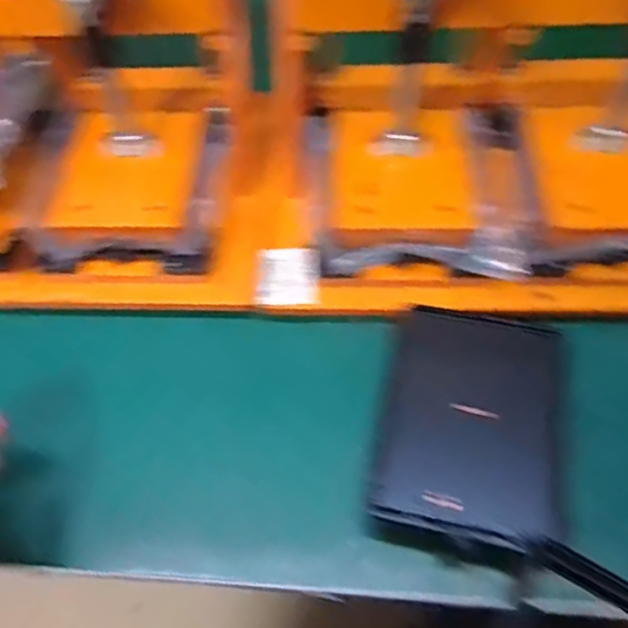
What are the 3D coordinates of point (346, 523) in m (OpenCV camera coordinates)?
(0.021, 0.146, 0.405)

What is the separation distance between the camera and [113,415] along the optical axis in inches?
17.40

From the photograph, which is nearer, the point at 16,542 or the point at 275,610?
the point at 16,542

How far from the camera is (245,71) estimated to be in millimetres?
478

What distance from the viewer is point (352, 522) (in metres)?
0.41

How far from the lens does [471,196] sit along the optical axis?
462 mm

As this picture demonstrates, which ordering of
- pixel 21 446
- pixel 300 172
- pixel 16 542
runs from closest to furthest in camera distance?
1. pixel 16 542
2. pixel 21 446
3. pixel 300 172

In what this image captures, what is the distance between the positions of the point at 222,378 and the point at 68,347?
0.14 metres

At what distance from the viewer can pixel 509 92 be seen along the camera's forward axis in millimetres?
529

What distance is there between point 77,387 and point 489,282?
33.6 centimetres

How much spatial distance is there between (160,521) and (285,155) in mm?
316

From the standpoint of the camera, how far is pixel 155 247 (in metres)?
0.47

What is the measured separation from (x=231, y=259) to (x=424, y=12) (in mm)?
227

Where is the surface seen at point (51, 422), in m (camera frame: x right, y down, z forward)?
(-0.207, 0.086, 0.455)

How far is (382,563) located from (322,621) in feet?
2.12

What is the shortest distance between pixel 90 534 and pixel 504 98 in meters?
0.48

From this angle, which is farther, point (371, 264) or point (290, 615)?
point (290, 615)

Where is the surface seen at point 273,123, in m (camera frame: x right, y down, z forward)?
(-0.036, -0.162, 0.513)

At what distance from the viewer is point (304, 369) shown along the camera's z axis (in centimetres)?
43.9

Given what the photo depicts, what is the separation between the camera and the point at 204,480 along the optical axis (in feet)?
1.36

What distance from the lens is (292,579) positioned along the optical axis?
0.39 m

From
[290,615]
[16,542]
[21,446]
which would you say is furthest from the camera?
[290,615]
